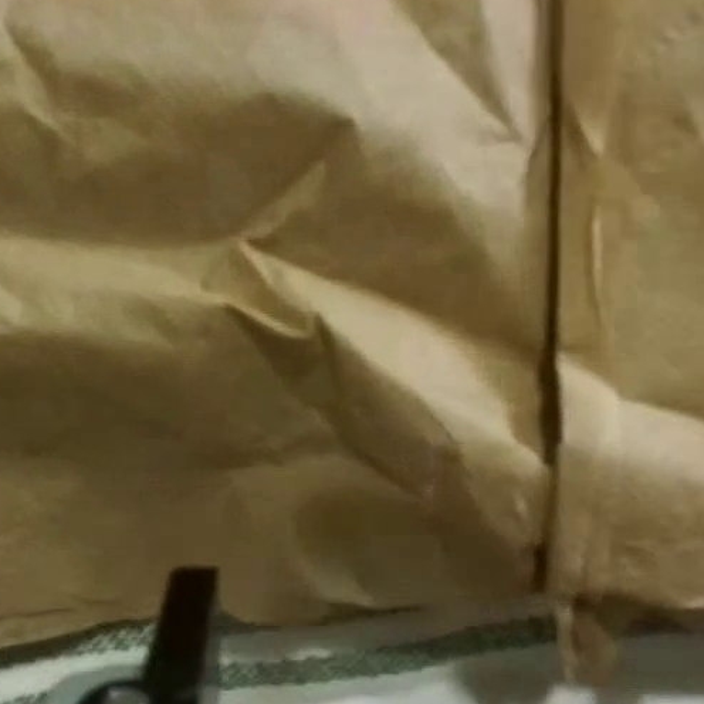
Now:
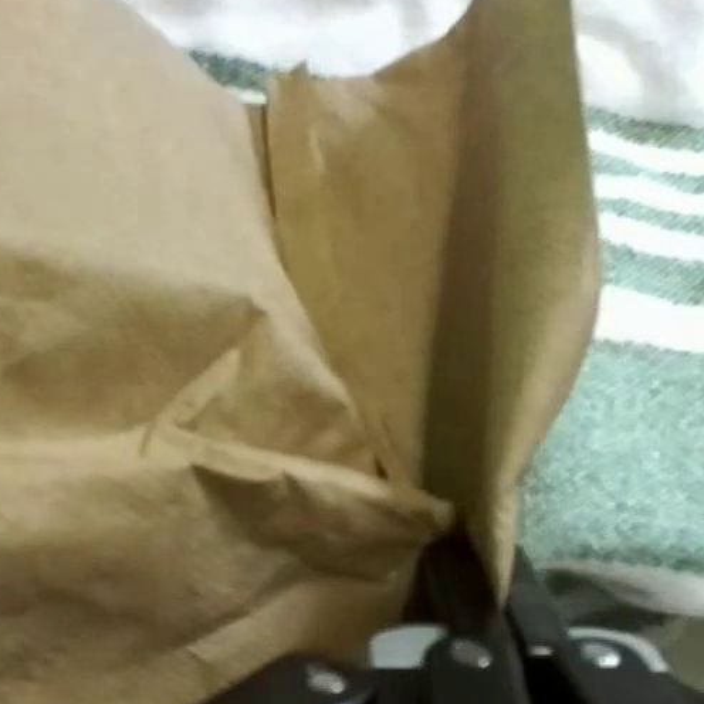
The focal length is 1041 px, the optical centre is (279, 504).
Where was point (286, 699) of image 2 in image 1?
on the gripper
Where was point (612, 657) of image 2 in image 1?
on the gripper
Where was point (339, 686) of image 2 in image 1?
on the gripper
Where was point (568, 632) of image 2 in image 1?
on the gripper
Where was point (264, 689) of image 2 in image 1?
on the gripper
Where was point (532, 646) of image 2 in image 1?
on the gripper
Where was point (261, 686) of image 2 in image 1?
on the gripper
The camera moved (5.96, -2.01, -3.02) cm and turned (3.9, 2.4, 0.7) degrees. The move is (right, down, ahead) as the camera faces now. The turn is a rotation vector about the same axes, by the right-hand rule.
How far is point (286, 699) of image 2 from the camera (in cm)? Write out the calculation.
Match in image 1: it moves with the camera, so can't triangulate
Depth ≈ 11.6 cm
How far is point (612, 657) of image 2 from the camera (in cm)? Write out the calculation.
Match in image 1: it moves with the camera, so can't triangulate
Depth ≈ 12.8 cm
